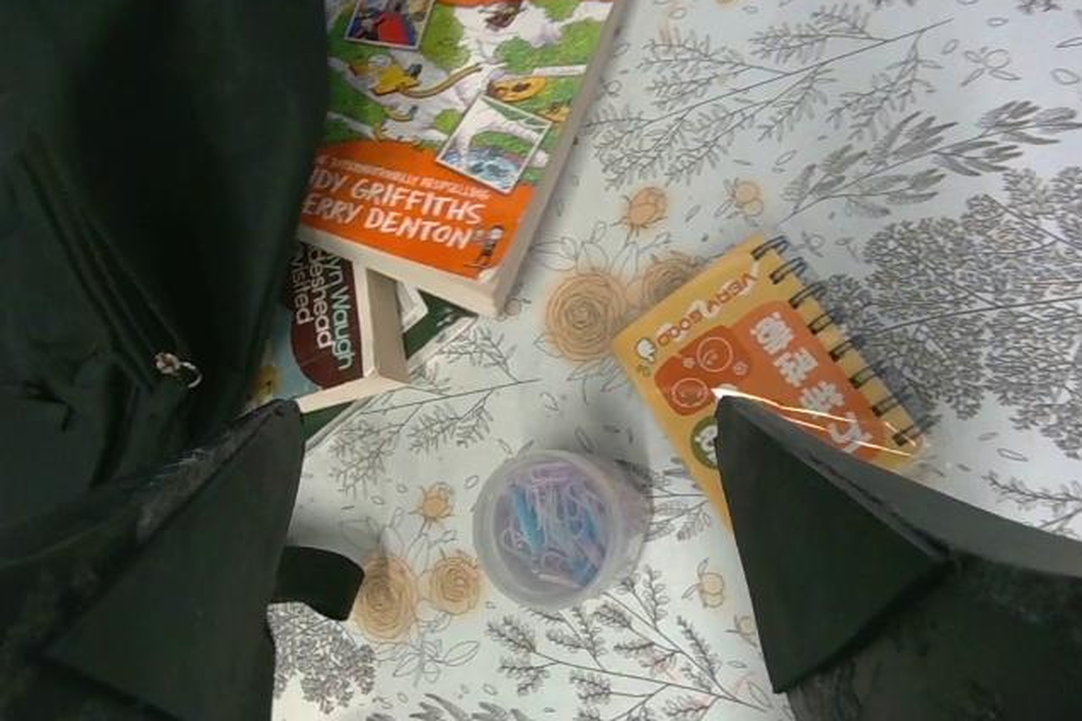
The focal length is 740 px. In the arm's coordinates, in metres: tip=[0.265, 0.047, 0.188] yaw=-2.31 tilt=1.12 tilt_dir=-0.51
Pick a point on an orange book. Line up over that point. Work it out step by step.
Orange book: at (481, 74)
Spot straight below the gripper: (697, 436)
Error right in the image ≈ -0.081 m
Error up in the image ≈ 0.164 m
Image right, in the arm's axes = (cos(yaw), sin(yaw)) = (cos(-2.31), sin(-2.31)) = (-0.674, -0.739)
Image up, in the arm's axes = (-sin(yaw), cos(yaw)) = (0.739, -0.674)
Move = error right × image right + error up × image up = -0.081 × (-0.674, -0.739) + 0.164 × (0.739, -0.674) = (0.176, -0.051) m
Goal = tip + move = (0.265, 0.047) + (0.176, -0.051) = (0.441, -0.004) m
Length of the move = √(0.176² + (-0.051)²) = 0.183 m
Lined up already (within 0.02 m)? 0.183 ≥ 0.02, so no
